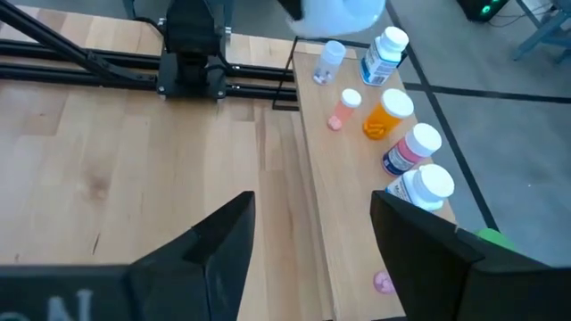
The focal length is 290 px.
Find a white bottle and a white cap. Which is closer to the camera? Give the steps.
White bottle: at (423, 186), depth ≈ 30.2 cm
White cap: at (395, 99), depth ≈ 37.8 cm
Comparison: 30.2 < 37.8
Closer to the camera: white bottle
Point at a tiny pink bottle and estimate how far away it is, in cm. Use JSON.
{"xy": [350, 102], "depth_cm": 36.6}
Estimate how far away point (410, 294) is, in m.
0.079
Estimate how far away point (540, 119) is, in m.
2.138
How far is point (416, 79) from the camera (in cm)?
203.8
